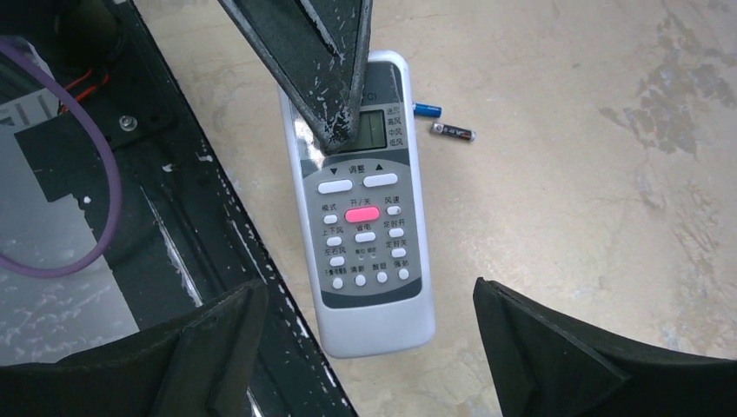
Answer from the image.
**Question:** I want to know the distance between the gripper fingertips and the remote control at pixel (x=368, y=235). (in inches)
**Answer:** approx. 0.8 in

